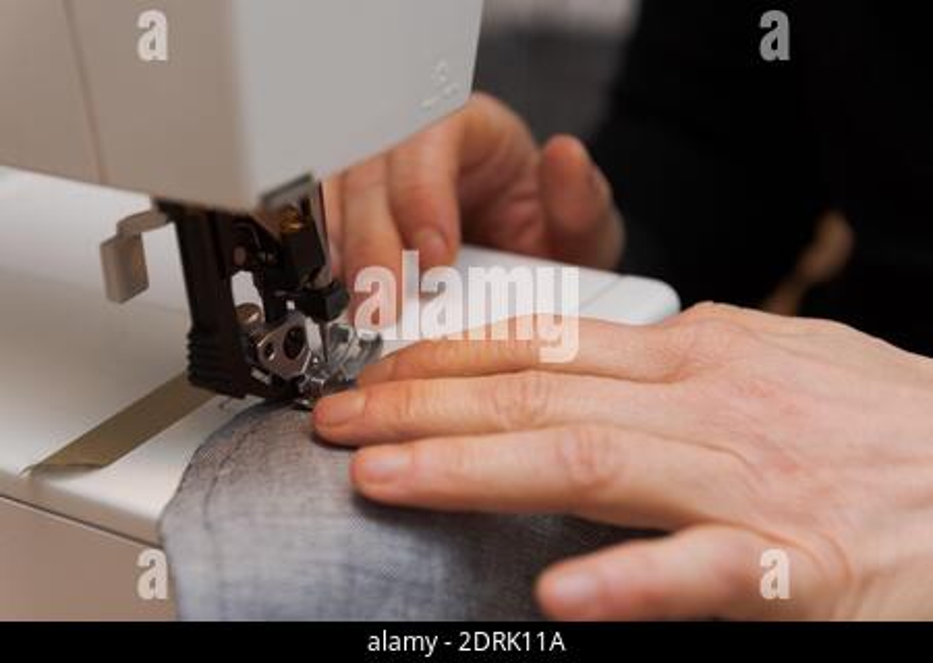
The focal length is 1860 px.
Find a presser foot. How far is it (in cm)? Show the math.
Location: (338, 363)
Opposite edges: (297, 405), (368, 332)
Span in the image = √((368 − 297)² + (405 − 332)²) = 102 px
Physical span ≈ 2.4 cm
Distance = focal length × physical span / span in the image = 1860 × 2.4 / 102 = 43.8 cm
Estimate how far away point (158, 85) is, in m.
0.36
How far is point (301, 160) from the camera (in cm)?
37.4
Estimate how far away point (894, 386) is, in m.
0.42
